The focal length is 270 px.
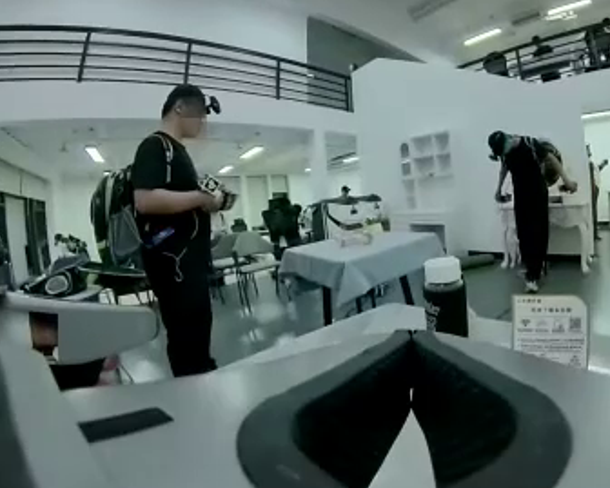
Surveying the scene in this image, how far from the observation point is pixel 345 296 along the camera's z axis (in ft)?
4.041

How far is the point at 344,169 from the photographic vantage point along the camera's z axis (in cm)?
556.9

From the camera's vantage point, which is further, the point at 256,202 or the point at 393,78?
the point at 256,202

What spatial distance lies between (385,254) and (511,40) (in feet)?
23.479

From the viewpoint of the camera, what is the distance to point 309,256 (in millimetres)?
1542

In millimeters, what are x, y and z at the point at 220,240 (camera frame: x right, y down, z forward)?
(-935, -29, 3219)

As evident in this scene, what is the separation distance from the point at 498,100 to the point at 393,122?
176.0 cm

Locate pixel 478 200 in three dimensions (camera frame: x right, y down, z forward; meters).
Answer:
(2.159, -0.520, 2.956)

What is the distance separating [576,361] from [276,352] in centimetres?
52.9

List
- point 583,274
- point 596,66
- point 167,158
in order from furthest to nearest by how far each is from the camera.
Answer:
1. point 596,66
2. point 583,274
3. point 167,158

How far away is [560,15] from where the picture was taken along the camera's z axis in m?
2.873

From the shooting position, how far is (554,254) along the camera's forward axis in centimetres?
235.6

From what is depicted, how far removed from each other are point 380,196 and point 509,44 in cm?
533.4

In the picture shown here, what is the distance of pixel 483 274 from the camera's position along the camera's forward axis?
8.581 feet

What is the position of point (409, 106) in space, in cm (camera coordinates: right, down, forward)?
(148.8, -212.5, 364.8)

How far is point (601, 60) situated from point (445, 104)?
2975mm

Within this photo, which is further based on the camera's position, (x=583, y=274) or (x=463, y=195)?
(x=463, y=195)

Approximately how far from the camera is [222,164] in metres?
5.500

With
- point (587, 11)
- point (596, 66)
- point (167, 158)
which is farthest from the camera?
point (587, 11)

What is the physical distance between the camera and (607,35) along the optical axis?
1.694 metres

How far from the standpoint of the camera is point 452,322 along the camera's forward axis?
1.424 ft

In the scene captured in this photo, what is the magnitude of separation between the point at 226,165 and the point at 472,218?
4.644m

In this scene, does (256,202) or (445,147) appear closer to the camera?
(445,147)
